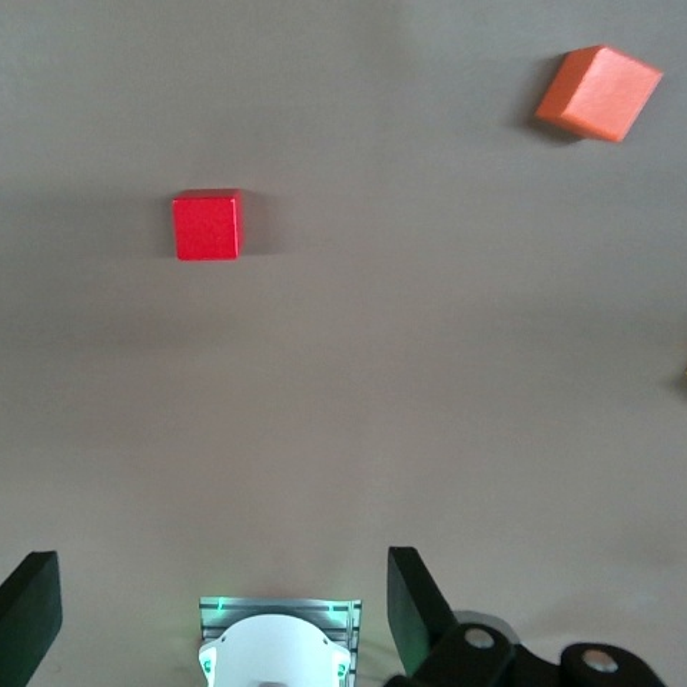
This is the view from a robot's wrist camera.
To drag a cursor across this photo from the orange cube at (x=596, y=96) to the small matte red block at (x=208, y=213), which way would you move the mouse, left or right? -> left
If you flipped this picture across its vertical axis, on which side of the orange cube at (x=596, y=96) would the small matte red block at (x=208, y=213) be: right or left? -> right
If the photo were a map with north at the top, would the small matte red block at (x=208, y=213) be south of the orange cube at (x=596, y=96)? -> yes
